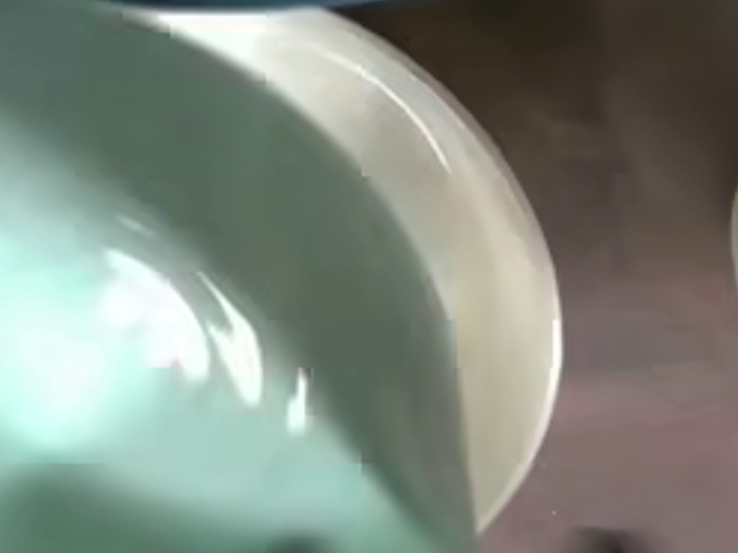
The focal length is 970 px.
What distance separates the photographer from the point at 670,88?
193mm

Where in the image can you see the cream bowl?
(458,297)

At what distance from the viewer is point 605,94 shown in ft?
0.639

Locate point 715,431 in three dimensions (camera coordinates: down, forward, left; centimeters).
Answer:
(3.7, 22.4, -8.2)

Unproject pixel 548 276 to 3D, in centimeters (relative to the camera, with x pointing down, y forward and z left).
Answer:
(0.0, 20.4, -3.8)

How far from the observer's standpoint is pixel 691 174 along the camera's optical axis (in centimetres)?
19.9

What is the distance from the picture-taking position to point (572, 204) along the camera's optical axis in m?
0.206

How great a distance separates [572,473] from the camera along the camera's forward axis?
0.768ft

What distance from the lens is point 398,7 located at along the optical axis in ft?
0.634

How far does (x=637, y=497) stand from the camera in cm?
23.5

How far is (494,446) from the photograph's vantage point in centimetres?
21.9
